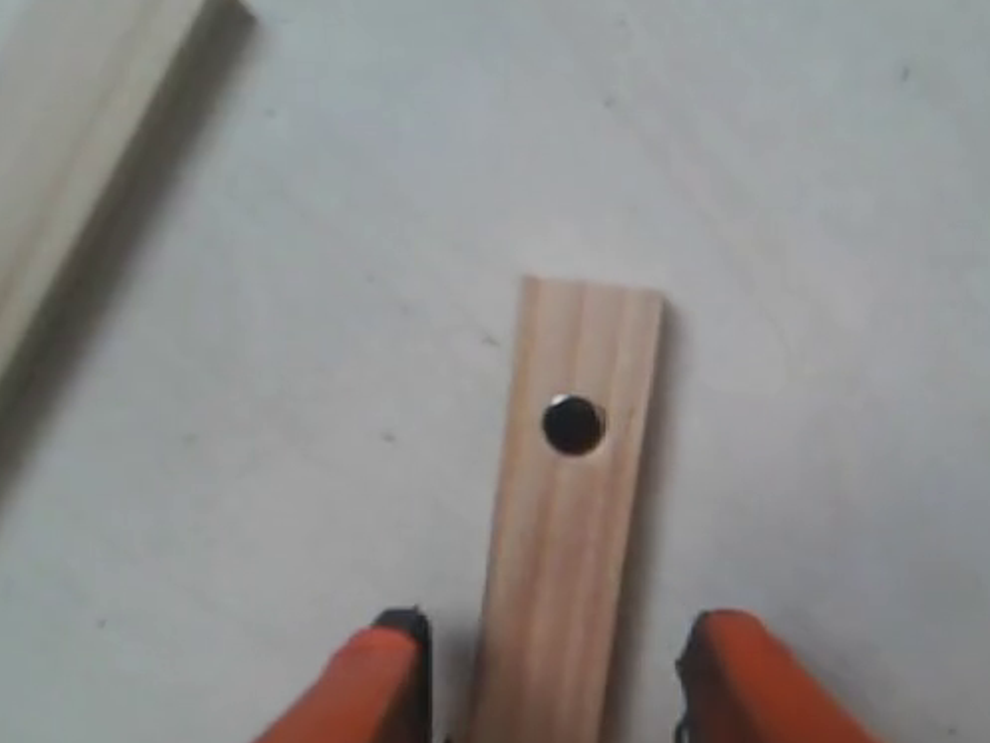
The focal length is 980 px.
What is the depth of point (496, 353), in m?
0.123
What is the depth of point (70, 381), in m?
0.122
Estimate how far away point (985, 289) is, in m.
0.123
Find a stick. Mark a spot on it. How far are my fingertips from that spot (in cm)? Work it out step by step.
Where the fingertips would meet: at (566, 681), depth ≈ 12.0 cm
Stick: at (588, 337), depth ≈ 11.5 cm
Forward = object depth − fingertip depth = 11.5 − 12.0 = -0.5 cm
Right of the fingertips ≈ 0.3 cm
Down from the fingertips ≈ -4.2 cm
Distance = √(forward² + right² + down²) = √((-0.5)² + 0.3² + (-4.2)²) = 4.2 cm
